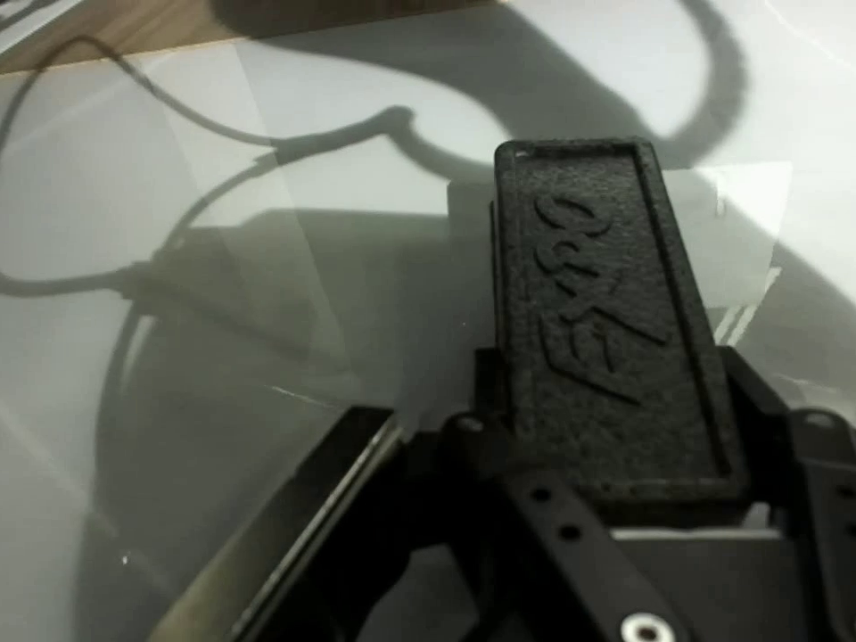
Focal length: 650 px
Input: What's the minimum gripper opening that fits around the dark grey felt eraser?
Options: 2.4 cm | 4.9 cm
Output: 4.9 cm
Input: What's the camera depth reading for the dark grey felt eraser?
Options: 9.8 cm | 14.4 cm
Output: 14.4 cm
